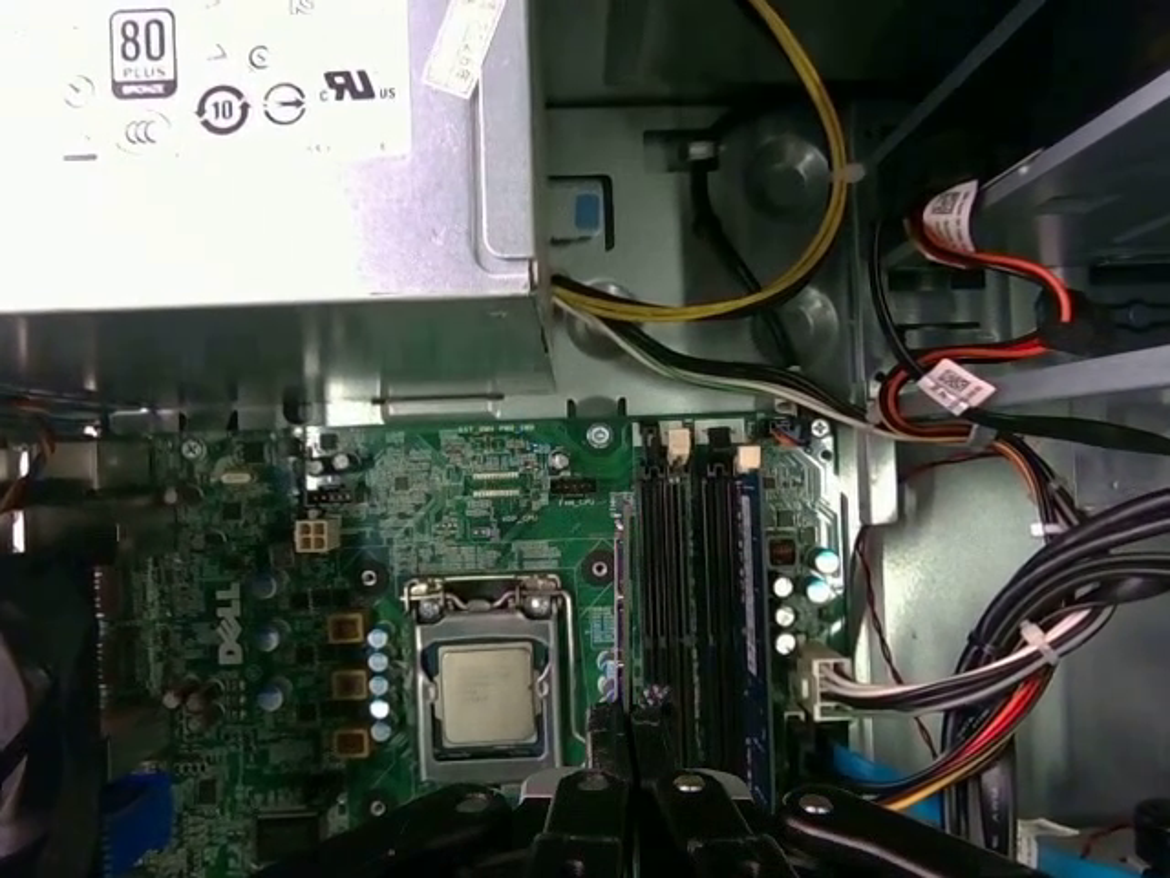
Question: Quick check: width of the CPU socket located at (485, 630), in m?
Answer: 0.046 meters or so.

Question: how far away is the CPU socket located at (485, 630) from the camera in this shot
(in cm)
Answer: 23.1 centimeters from the camera.

